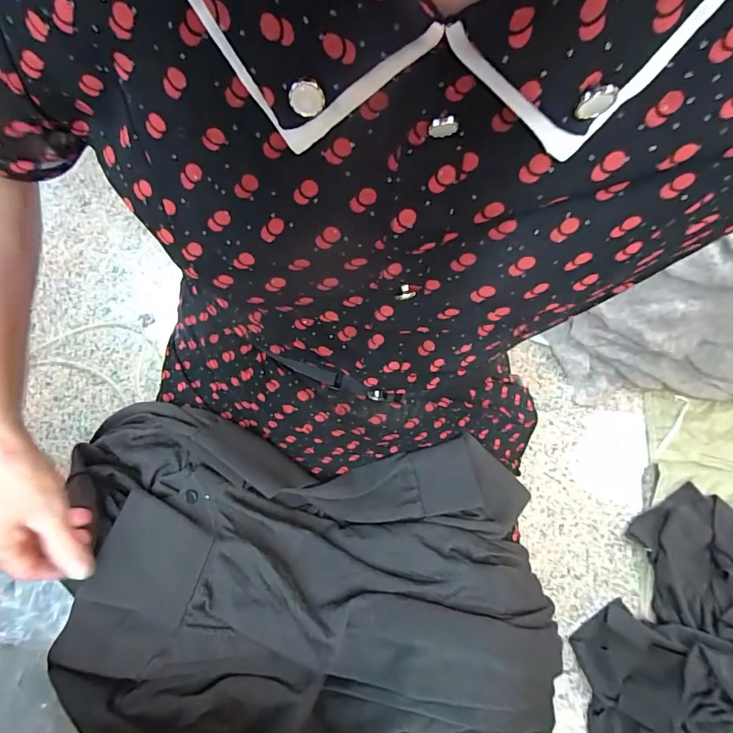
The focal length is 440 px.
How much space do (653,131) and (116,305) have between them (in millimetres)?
1251

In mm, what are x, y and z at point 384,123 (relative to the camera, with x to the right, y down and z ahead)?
(6, -92, 175)

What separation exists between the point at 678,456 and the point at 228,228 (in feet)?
3.98

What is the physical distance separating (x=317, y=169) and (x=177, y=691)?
0.39 metres

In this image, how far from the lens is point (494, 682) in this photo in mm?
312

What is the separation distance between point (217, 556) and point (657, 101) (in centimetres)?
36.8

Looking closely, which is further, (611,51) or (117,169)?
(117,169)

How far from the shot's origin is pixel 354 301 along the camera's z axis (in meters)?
0.24

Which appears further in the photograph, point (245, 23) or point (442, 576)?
point (442, 576)

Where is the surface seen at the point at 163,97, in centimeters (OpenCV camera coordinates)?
(-7.7, -10.0, 16.8)

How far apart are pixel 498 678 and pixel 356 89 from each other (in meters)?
0.38

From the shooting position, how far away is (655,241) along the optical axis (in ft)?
0.71

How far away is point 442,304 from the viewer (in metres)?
0.23

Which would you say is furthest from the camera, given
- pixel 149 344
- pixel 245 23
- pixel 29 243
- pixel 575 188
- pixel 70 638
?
pixel 149 344

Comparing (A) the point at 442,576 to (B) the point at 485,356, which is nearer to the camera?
(B) the point at 485,356

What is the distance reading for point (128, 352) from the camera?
109.7cm

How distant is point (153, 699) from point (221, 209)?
37.0 centimetres

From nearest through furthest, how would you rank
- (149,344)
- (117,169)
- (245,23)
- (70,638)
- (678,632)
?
(245,23), (117,169), (70,638), (678,632), (149,344)

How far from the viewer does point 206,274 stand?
0.22 m

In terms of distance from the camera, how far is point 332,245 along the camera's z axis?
0.650ft

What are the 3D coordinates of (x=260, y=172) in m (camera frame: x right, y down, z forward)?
(-0.046, -0.080, 0.188)

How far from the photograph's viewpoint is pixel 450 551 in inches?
14.21

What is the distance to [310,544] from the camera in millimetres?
369
